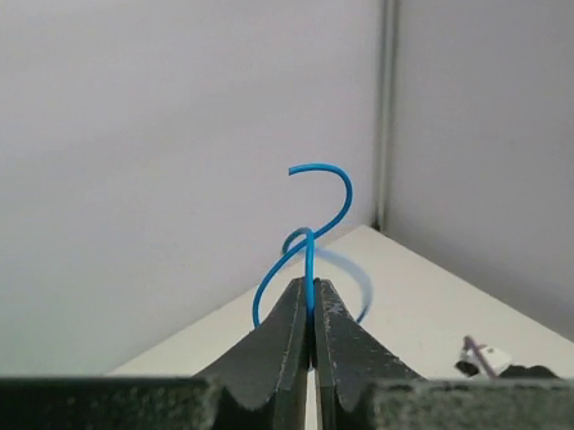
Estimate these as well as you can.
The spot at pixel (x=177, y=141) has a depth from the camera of 77 cm.
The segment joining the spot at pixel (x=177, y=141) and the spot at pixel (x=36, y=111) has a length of 20 cm.
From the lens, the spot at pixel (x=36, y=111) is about 62 cm away.
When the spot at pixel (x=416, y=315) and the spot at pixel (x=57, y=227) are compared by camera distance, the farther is the spot at pixel (x=416, y=315).
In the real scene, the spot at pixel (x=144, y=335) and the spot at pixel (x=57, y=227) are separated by 27 cm, point to point.
